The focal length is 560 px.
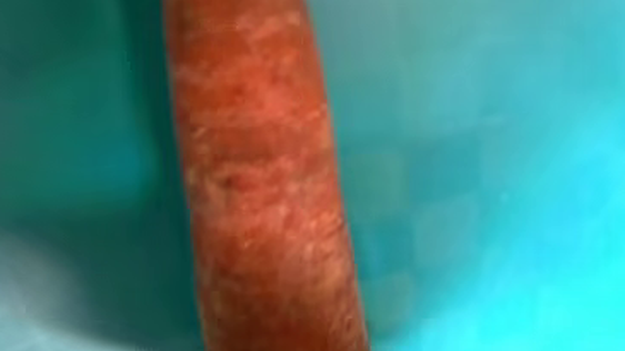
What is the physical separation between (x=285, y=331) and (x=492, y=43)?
52 mm

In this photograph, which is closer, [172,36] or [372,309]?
[172,36]

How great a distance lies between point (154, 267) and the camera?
0.285ft

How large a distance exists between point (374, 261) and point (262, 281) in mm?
30

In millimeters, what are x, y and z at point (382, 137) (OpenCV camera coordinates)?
(11, -6, 87)

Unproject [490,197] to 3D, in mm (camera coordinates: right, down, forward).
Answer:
(31, 4, 97)

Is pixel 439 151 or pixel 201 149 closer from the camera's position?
pixel 201 149

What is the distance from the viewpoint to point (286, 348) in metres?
0.075

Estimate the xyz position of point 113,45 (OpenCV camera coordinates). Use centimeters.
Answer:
(-2.6, -1.7, 7.2)

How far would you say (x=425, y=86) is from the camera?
0.085 m

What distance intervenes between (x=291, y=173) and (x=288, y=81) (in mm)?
11

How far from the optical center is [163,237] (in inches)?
3.35

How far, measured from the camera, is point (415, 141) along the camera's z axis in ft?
0.290

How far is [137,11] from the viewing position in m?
0.071

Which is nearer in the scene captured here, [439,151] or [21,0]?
[21,0]

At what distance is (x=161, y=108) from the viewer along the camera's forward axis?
7.7 centimetres

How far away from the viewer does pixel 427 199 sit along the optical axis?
0.094 m

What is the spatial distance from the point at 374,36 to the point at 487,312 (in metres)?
0.062

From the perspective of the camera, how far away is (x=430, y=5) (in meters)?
0.079

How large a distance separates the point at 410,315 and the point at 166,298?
45mm

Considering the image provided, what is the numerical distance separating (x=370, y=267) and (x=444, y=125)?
0.091 feet
